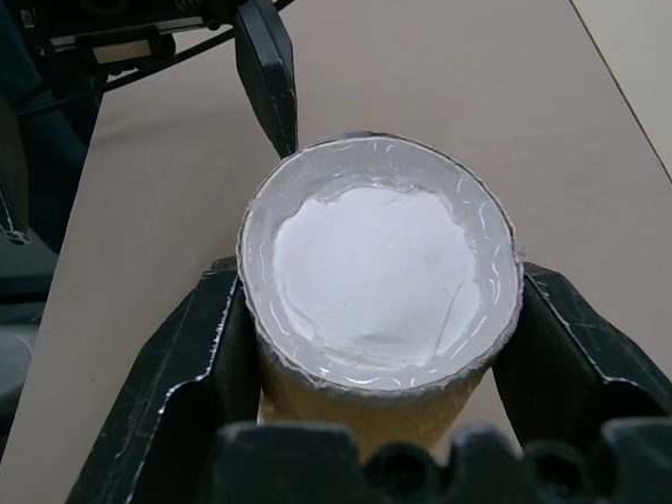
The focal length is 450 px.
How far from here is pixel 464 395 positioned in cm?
7.6

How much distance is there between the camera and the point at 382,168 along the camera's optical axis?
89mm

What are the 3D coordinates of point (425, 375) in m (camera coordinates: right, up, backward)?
(0.013, -0.018, -0.068)

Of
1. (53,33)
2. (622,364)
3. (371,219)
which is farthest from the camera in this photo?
(53,33)

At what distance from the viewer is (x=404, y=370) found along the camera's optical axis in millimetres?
68

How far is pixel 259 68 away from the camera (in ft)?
0.437

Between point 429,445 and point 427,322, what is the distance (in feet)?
0.100

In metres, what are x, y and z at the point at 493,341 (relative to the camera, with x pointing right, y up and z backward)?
(0.024, -0.014, -0.070)

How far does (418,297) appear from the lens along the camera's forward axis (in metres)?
0.076

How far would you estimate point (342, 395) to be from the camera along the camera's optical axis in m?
0.067

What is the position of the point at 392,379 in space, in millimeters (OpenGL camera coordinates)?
(8, -19, -67)

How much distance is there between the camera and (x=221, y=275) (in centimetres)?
8.6

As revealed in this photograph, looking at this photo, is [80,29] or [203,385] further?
[80,29]

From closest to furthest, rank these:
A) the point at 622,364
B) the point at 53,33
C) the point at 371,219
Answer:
the point at 622,364 → the point at 371,219 → the point at 53,33

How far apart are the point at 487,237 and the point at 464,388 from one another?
2.6 cm

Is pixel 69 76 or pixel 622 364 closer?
pixel 622 364

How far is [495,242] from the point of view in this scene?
0.079 metres

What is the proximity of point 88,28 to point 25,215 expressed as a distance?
66mm

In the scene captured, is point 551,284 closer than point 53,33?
Yes

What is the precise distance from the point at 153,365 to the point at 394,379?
0.034m

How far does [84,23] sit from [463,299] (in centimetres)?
14.1

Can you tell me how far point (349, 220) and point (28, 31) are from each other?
12.2cm

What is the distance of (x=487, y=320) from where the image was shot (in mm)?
72
